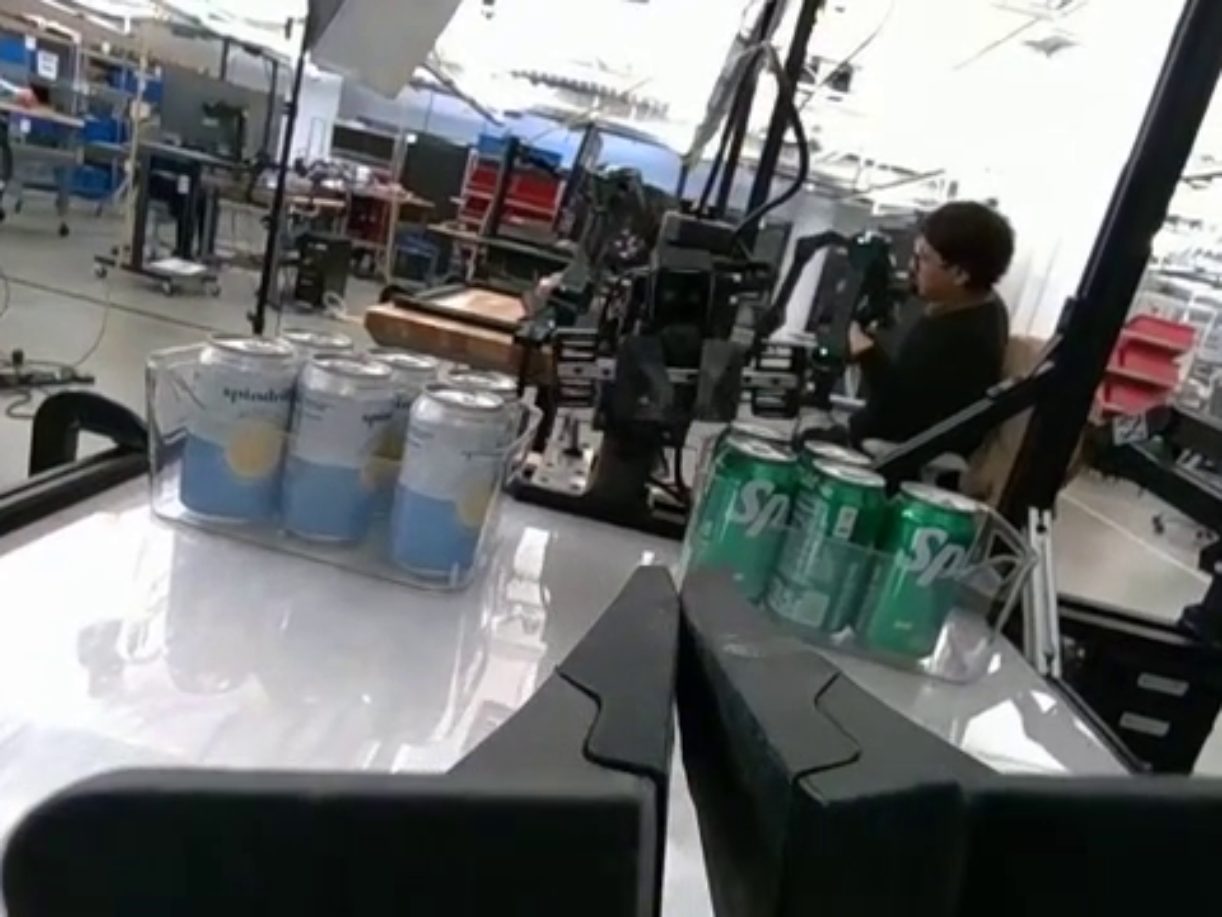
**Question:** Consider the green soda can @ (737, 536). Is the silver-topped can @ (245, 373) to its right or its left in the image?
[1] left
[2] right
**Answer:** [1]

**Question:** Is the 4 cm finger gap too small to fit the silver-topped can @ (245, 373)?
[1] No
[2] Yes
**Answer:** [2]

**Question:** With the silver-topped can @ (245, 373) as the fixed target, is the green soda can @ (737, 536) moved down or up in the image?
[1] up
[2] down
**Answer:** [1]

